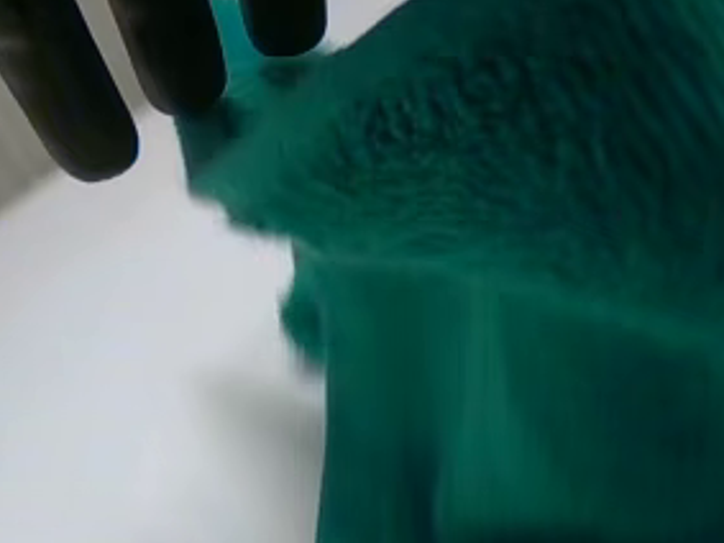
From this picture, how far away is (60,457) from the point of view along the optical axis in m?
0.48

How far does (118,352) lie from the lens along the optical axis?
0.53 metres

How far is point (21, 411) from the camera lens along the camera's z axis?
51.9 centimetres

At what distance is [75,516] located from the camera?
1.456ft

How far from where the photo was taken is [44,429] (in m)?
0.50

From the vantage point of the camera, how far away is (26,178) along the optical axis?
71.2 centimetres

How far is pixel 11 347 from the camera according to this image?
0.57 meters

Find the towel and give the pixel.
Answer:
[663, 444]
